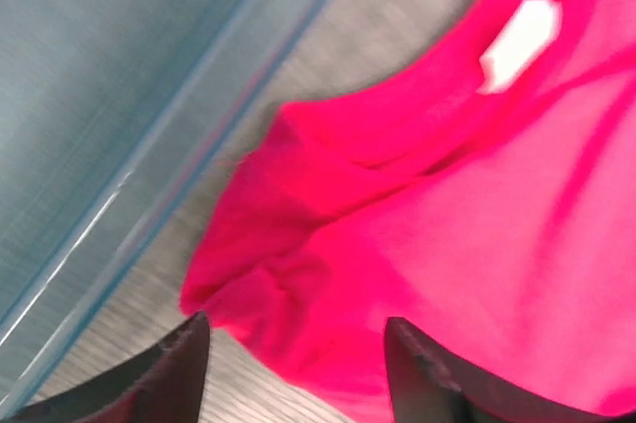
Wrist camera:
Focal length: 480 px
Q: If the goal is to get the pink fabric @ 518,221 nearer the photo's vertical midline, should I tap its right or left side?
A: right
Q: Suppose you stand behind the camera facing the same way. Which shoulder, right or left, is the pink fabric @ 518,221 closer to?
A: right
